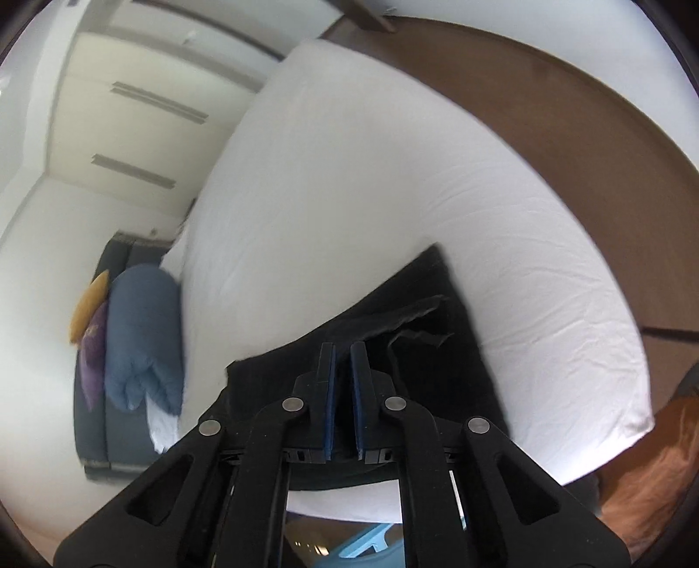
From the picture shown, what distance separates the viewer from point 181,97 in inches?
65.04

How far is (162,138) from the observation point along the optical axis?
1879 millimetres

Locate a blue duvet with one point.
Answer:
[145, 337]

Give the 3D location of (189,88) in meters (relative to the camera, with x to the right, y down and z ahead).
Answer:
(-1.392, -1.802, 1.622)

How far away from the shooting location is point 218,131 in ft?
6.879

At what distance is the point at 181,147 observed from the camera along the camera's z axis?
6.740 feet

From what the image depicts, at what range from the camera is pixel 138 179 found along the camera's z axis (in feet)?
6.904

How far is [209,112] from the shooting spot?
74.98 inches

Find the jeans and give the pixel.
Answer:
(436,332)

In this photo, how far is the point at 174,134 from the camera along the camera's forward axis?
1909mm

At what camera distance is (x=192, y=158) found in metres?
2.206
